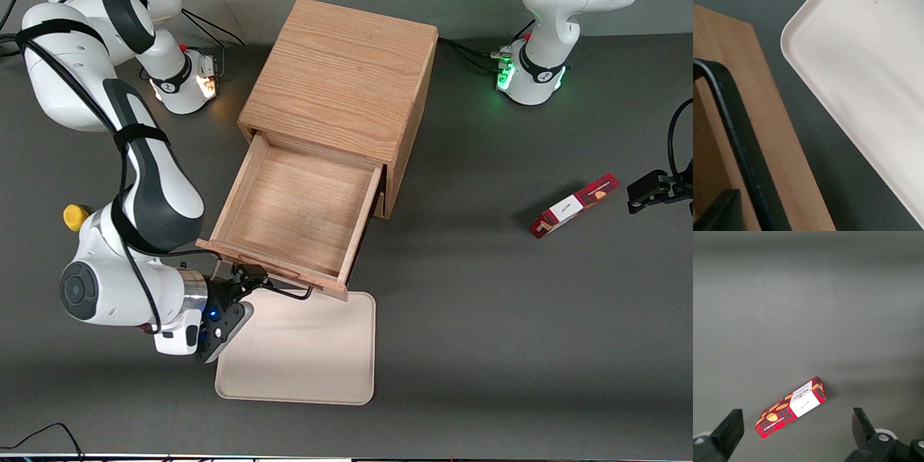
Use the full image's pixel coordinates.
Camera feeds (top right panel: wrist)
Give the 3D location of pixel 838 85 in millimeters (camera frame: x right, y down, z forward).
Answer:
(38, -38, 406)

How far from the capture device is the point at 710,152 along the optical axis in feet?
0.571

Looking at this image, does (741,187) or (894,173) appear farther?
(894,173)

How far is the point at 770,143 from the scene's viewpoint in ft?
0.744

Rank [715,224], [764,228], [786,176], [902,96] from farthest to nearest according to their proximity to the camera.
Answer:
[902,96] → [786,176] → [764,228] → [715,224]

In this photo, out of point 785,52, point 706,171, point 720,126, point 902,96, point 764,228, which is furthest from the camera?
point 785,52

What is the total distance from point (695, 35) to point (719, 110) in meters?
0.077

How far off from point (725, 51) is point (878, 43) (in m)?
0.209

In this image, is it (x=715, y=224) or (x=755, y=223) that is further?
(x=755, y=223)

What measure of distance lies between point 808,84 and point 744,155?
28.3cm

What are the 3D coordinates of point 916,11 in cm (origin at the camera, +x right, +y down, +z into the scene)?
(12.4, -12.0, 35.1)

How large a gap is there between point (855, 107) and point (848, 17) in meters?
0.113

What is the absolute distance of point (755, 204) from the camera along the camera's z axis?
146mm

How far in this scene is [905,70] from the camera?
36.2 cm

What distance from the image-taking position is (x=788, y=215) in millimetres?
209

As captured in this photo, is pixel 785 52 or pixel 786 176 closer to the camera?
pixel 786 176

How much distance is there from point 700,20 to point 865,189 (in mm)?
277

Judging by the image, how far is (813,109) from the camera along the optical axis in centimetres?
42.7

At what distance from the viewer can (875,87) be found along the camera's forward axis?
382 millimetres

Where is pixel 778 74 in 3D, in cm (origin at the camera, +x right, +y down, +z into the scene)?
(-4.0, -5.7, 44.9)

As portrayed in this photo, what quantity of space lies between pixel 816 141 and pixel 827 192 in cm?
6.8

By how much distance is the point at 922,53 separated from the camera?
1.151 feet

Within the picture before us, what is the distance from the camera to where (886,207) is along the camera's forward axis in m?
0.387
